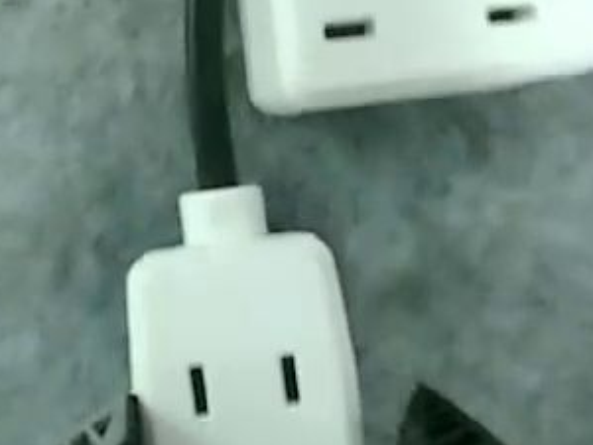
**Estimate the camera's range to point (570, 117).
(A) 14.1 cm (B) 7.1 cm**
(A) 14.1 cm

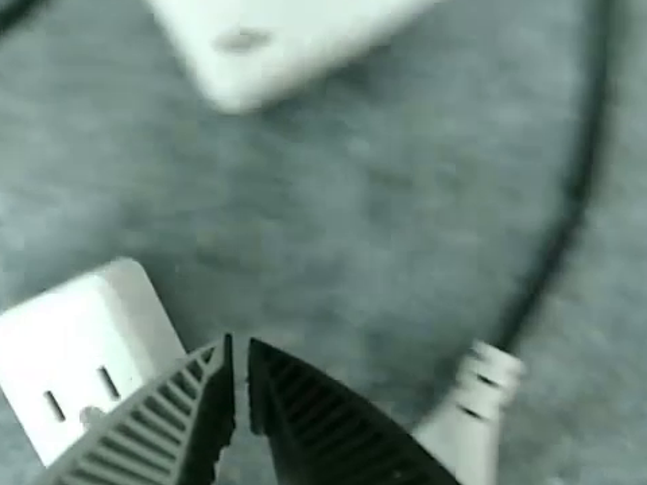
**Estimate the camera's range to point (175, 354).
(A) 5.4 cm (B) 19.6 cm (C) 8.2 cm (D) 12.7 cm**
(D) 12.7 cm

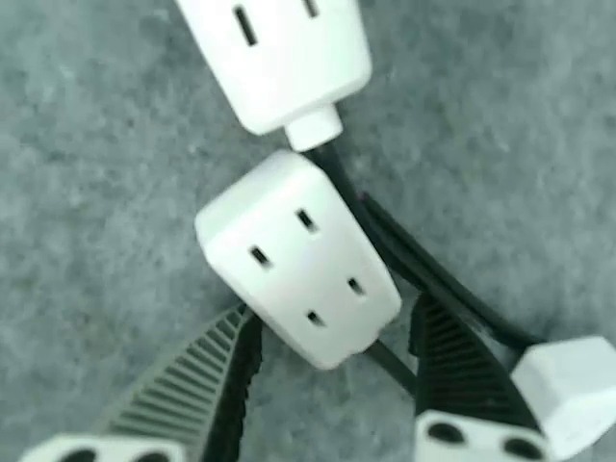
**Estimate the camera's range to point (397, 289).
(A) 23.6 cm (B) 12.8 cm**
(B) 12.8 cm

